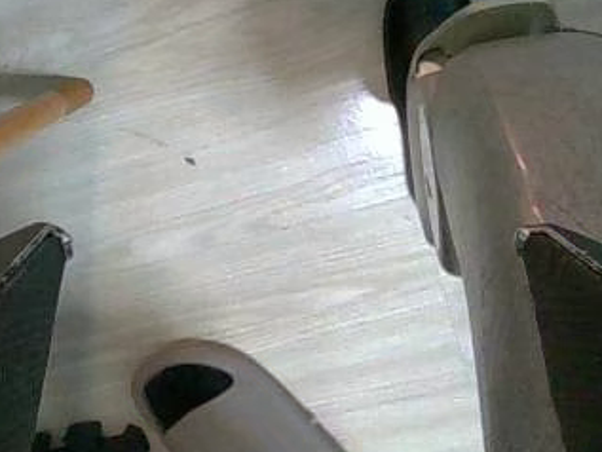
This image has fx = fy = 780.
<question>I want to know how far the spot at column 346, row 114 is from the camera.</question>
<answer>60.5cm.</answer>
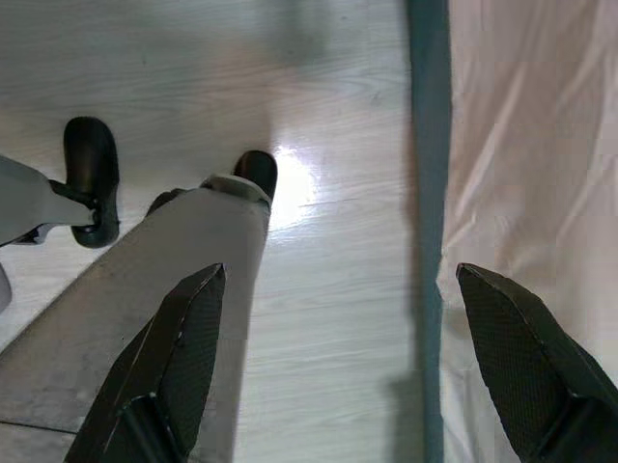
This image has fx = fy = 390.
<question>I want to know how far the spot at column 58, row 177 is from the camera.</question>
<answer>58.5cm.</answer>
